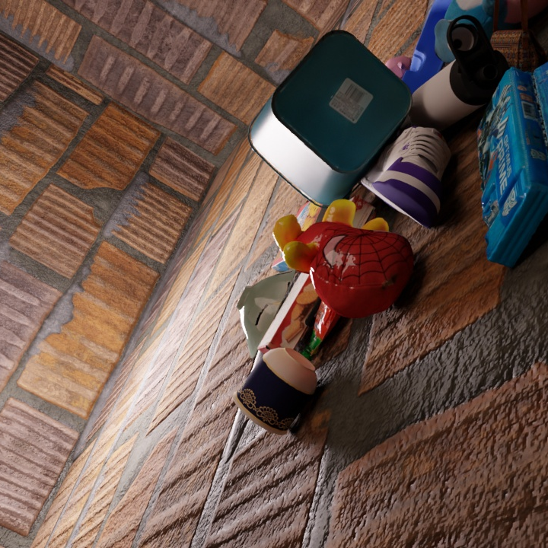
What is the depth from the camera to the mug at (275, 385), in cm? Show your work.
Opposite edges: (301, 355), (255, 423)
True span across the view ≈ 10.8 cm
Span in pixels = sqrt((301 - 255)^2 + (423 - 355)^2) = 82 px
Focal length ≈ 700 px
Depth = focal length * true span / span in pixels = 700 * 10.8 / 82 = 92.2 cm
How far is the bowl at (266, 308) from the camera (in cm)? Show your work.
Opposite edges: (294, 272), (250, 357)
True span across the view ≈ 16.3 cm
Span in pixels = sqrt((294 - 250)^2 + (357 - 272)^2) = 96 px
Depth = focal length * true span / span in pixels = 700 * 16.3 / 96 = 118.9 cm
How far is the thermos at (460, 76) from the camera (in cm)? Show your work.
Opposite edges: (475, 18), (418, 126)
True span across the view ≈ 15.5 cm
Span in pixels = sqrt((475 - 418)^2 + (126 - 18)^2) = 122 px
Depth = focal length * true span / span in pixels = 700 * 15.5 / 122 = 88.9 cm
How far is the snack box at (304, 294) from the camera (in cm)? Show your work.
Opposite edges: (346, 198), (257, 355)
True span across the view ≈ 27.4 cm
Span in pixels = sqrt((346 - 257)^2 + (355 - 198)^2) = 180 px
Depth = focal length * true span / span in pixels = 700 * 27.4 / 180 = 106.6 cm
